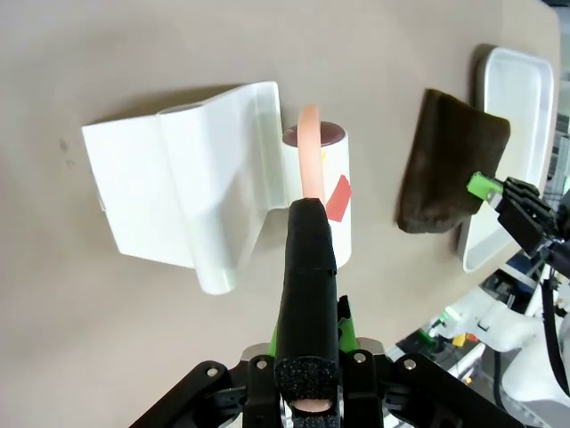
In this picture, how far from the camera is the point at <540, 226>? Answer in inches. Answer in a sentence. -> Along the camera's viewing axis, the point at <540, 226> is 9.9 in out.
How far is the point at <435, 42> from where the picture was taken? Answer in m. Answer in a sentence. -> From the viewpoint of this photo, the point at <435, 42> is 0.299 m away.
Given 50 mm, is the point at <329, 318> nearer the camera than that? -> no
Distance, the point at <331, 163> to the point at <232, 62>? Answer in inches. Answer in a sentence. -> The Euclidean distance from the point at <331, 163> to the point at <232, 62> measures 4.4 in.
